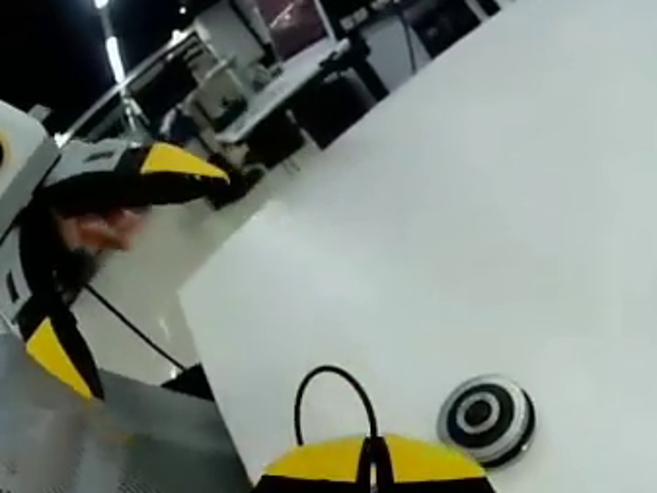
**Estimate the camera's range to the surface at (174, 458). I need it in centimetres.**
About 26.9 cm from the camera.

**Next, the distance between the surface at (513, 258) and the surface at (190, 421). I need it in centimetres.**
It comes to 27.8 cm.

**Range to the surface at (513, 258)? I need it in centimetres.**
The depth is 23.8 cm.

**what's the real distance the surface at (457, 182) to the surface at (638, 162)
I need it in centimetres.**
They're about 15.8 cm apart.

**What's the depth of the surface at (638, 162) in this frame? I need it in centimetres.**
Its depth is about 21.7 cm.

